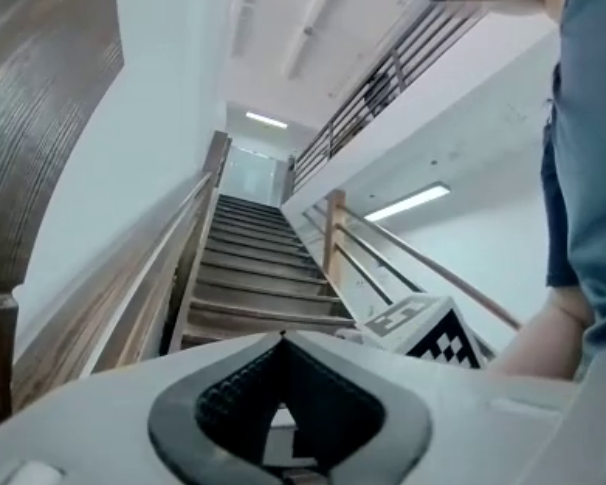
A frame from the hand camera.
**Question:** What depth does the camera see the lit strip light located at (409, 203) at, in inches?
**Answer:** 94.3 in

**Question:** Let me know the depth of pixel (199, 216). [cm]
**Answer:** 187.8 cm

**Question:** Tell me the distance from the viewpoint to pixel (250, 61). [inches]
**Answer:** 172.7 in

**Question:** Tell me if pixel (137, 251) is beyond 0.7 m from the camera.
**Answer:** no

